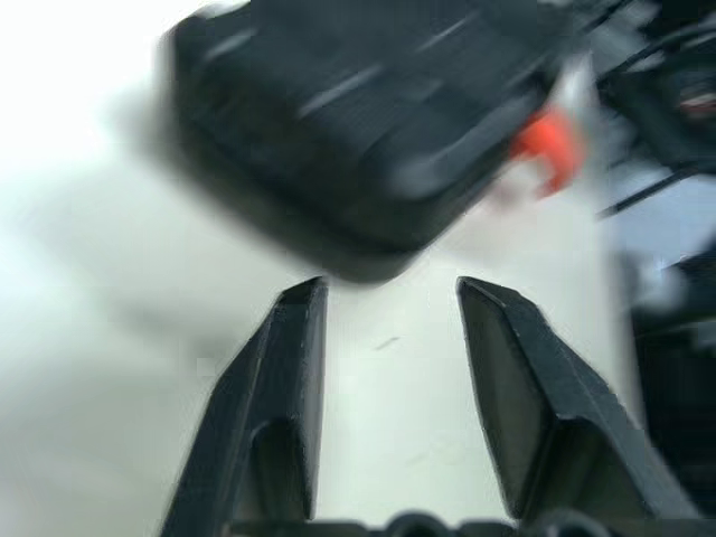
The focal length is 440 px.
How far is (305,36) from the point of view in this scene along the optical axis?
166mm

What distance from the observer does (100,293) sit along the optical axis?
0.15 m

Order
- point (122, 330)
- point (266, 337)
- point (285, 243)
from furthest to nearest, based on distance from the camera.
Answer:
1. point (285, 243)
2. point (122, 330)
3. point (266, 337)

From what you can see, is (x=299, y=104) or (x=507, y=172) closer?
(x=299, y=104)

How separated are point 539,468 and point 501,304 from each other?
27mm

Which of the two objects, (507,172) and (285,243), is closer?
(285,243)

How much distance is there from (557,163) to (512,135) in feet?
0.14

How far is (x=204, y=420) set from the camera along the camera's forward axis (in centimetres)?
6.2

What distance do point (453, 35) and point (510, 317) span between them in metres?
0.16

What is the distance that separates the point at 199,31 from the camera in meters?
0.15

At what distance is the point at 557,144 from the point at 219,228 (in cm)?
15.9

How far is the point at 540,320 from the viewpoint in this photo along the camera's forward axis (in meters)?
0.07

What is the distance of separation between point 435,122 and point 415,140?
0.045 ft

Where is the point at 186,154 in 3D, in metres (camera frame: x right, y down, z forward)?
(-0.073, -0.049, 0.187)

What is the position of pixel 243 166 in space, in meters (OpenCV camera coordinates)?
(-0.046, -0.042, 0.175)

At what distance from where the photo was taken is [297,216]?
183 millimetres

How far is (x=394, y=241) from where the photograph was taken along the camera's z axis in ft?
0.56

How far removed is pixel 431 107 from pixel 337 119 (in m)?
0.04

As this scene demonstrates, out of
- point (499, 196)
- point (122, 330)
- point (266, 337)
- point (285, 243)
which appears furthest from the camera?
point (499, 196)

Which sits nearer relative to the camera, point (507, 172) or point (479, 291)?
point (479, 291)

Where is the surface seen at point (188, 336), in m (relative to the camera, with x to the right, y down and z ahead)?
(-0.059, 0.023, 0.152)

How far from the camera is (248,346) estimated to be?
0.07 m

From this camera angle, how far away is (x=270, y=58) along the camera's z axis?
15.5 centimetres
